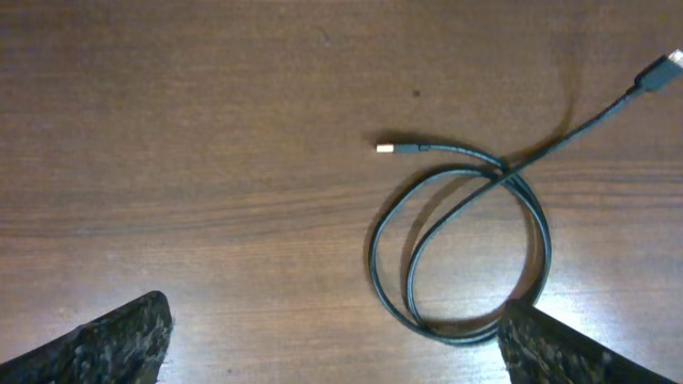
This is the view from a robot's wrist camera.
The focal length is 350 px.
viewer distance to the surface at (466,25): 25.7 cm.
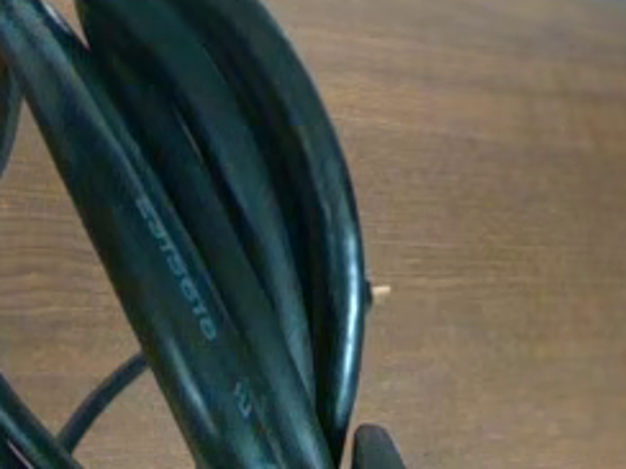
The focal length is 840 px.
viewer distance to the surface at (565,229): 53.4 cm.
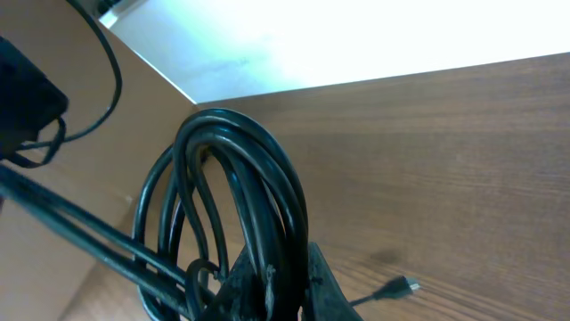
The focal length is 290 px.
viewer distance to the surface at (101,98): 87.3 cm.
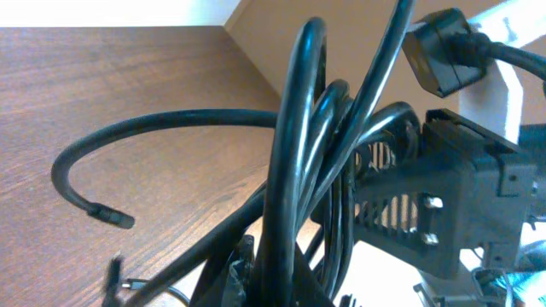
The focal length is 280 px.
viewer distance to the surface at (480,215): 12.5 cm.
